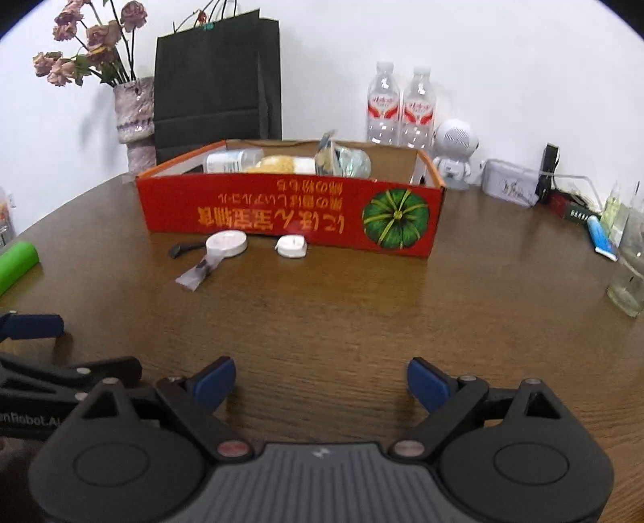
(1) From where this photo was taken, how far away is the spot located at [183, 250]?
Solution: Its depth is about 10.7 in.
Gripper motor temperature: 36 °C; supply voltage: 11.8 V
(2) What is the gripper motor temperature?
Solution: The gripper motor temperature is 36 °C.
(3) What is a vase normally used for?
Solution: It is normally used to hold and display flowers.
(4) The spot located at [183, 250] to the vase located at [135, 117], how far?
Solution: 18.5 in
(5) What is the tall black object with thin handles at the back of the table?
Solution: A black paper bag
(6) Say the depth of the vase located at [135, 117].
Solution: Maybe 18.6 in.
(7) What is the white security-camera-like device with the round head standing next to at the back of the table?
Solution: It is standing next to two clear plastic bottles with red and white labels.
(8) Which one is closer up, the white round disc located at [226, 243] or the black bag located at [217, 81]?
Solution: Closer: the white round disc
